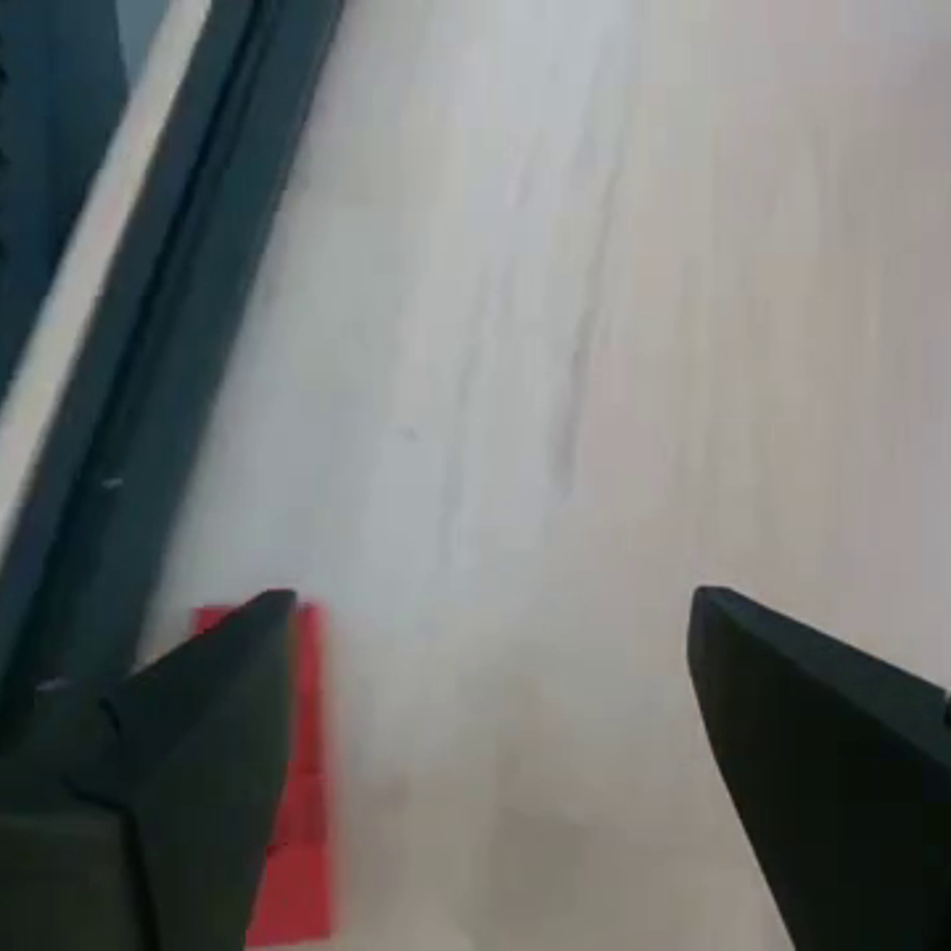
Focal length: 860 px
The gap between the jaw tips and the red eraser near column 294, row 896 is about 4.9 centimetres.
